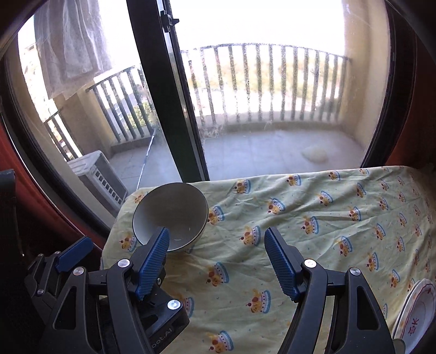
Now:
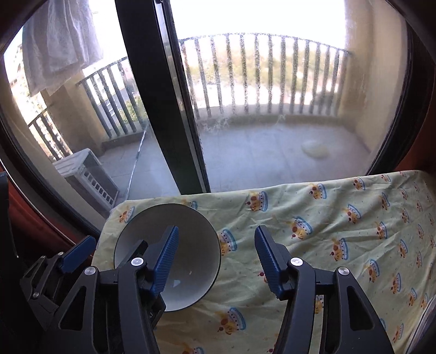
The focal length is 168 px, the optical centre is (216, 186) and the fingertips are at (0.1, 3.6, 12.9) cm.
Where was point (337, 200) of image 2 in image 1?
[310, 187]
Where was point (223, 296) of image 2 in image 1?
[211, 253]
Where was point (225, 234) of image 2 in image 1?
[216, 209]
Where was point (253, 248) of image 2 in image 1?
[237, 220]
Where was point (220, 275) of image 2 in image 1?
[210, 238]
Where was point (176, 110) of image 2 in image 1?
[180, 115]
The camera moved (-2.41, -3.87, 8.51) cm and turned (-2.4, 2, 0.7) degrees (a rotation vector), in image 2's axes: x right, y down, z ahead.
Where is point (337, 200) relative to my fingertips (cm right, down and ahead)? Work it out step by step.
Same point in image 1: (310, 187)
Lens distortion: too large to triangulate
Estimated depth ~ 24.2 cm
Right of the camera ~ 21.5 cm
Down from the camera ~ 2.4 cm
Offset = (right, down, depth) - fingertips = (21.5, 2.4, 24.2) - (0.1, 3.6, 12.9) = (21.4, -1.2, 11.3) cm
Between the fingers? no
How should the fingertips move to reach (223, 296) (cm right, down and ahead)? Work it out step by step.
Same point in image 1: (211, 253)
Lens distortion: too large to triangulate
Estimated depth ~ 18.0 cm
Right of the camera ~ 0.8 cm
Down from the camera ~ 13.9 cm
Offset = (right, down, depth) - fingertips = (0.8, 13.9, 18.0) - (0.1, 3.6, 12.9) = (0.7, 10.3, 5.1) cm
Between the fingers? no
